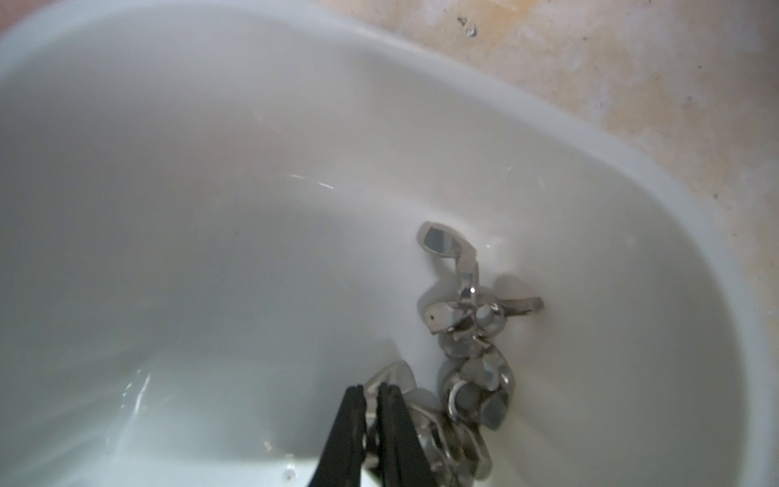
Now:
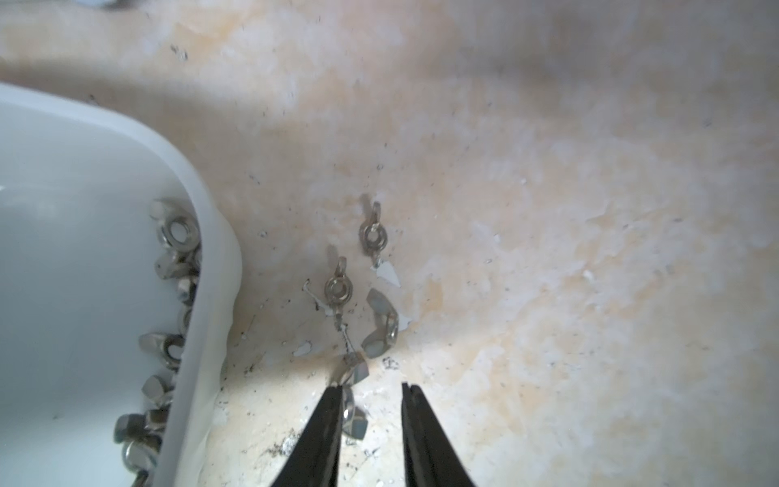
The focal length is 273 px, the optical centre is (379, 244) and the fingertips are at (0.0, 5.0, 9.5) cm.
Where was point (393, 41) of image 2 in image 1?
[746, 44]
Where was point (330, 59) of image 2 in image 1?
[656, 61]
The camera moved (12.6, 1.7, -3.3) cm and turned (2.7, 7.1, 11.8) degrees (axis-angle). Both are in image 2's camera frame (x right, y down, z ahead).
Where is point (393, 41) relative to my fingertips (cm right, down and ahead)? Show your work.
Match in image 1: (746, 44)
Lens distortion: small
Corrected for the turn = (746, 44) rotated by (-2.7, -7.1, -11.8) degrees = (617, 31)
Disparity in x = 617 − 393 = 224 px
Pixels from centre = 617 − 379 = 238 px
Depth = (focal length × move right − pixels from centre × move ahead) / disparity = (273 × 12.6 − 238 × (-3.3)) / 224 = (3439.8 − (-785.4)) / 224 = 4225.2 / 224 = 18.9 cm
Right of the camera ≈ 1.0 cm
Down from the camera ≈ -13.2 cm
Offset = (right, down, depth) − fingertips = (1.0, -13.2, 18.9) − (0.0, 5.0, 9.5) = (1.0, -18.2, 9.4) cm
If I closed now, would that point be between the fingertips? no
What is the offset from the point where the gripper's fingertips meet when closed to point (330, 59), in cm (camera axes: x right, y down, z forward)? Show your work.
Match in image 1: (656, 61)
Lens distortion: small
Corrected for the turn = (656, 61) rotated by (-2.7, -7.1, -11.8) degrees = (553, 53)
Disparity in x = 553 − 330 = 223 px
Pixels from centre = 553 − 379 = 174 px
Depth = (focal length × move right − pixels from centre × move ahead) / disparity = (273 × 12.6 − 174 × (-3.3)) / 223 = (3439.8 − (-574.2)) / 223 = 4014 / 223 = 18.0 cm
Right of the camera ≈ -3.3 cm
Down from the camera ≈ -11.5 cm
Offset = (right, down, depth) − fingertips = (-3.3, -11.5, 18.0) − (0.0, 5.0, 9.5) = (-3.3, -16.5, 8.5) cm
If I closed now, would that point be between the fingertips? no
